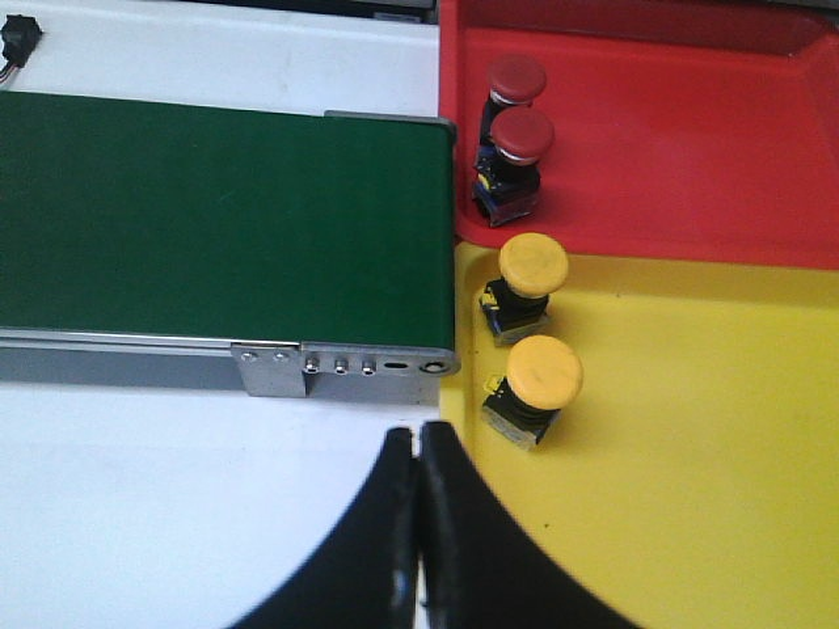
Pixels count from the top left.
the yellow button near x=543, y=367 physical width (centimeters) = 3.6
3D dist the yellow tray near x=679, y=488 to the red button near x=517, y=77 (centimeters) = 26.0
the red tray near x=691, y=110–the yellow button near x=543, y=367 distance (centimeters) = 30.5
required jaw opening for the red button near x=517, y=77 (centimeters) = 3.6
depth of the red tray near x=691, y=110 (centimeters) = 50.5
